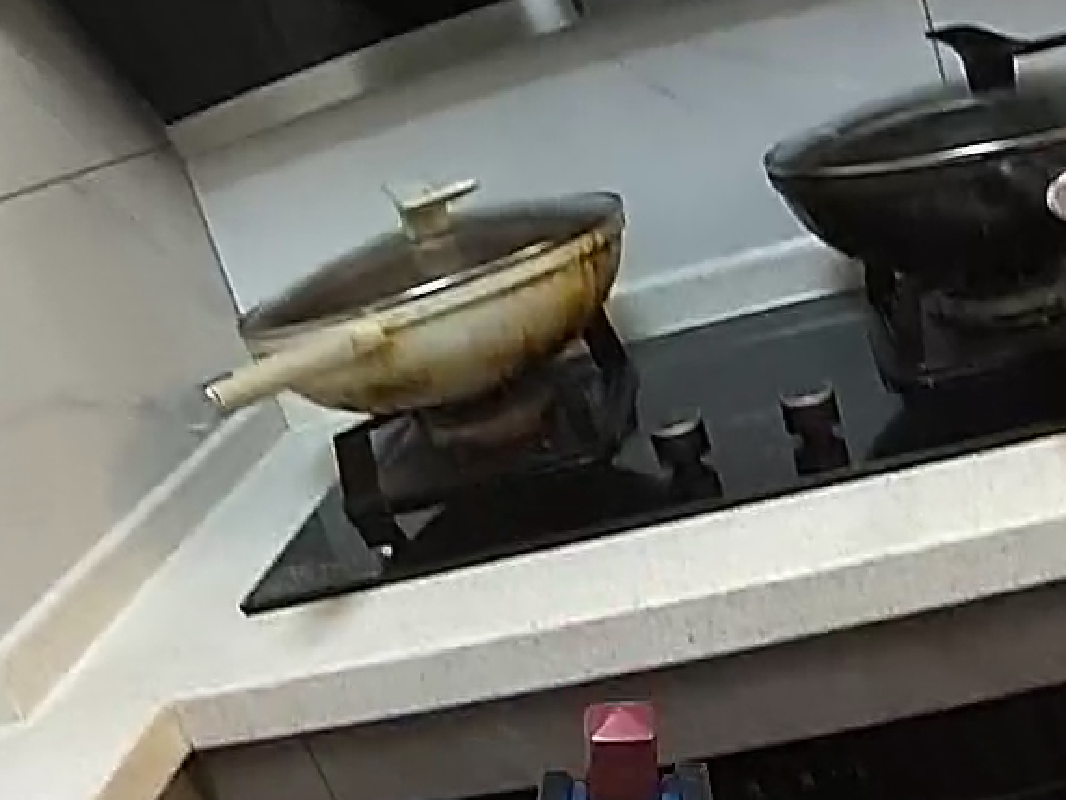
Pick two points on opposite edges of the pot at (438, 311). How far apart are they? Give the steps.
Real span ≈ 28.9 cm
Edge pixels: (242, 332), (617, 264)
Span in the image = √((617 - 242)² + (332 - 264)²) = 381 px
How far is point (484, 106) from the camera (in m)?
1.11
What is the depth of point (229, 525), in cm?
102.1
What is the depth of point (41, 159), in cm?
89.9
